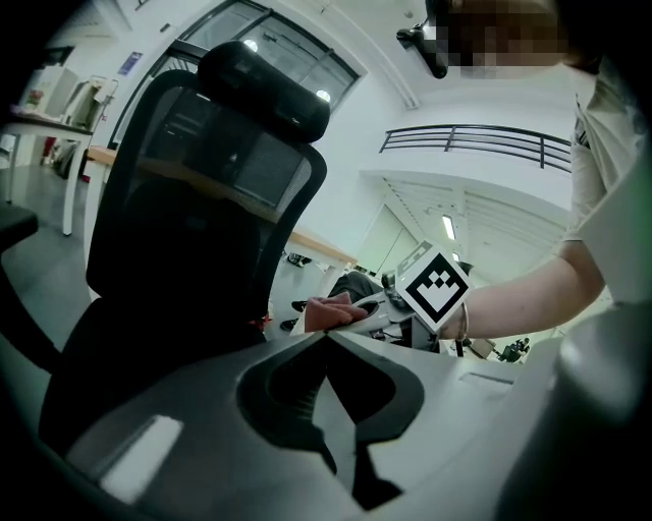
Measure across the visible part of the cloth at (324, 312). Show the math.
Physical size ≈ 8.0 cm
Edge pixels: (302, 316), (359, 308)
Size in the image = √((359 - 302)² + (316 - 308)²) = 58 px
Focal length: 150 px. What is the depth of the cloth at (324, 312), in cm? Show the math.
Depth = focal length × physical size / size in the image = 150 × 8.0 / 58 = 20.7 cm
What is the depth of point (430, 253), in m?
0.138
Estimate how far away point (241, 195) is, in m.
0.309
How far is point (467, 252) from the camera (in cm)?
396.1
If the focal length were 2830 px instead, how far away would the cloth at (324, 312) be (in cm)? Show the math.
Depth = focal length × physical size / size in the image = 2830 × 8.0 / 58 = 390.3 cm
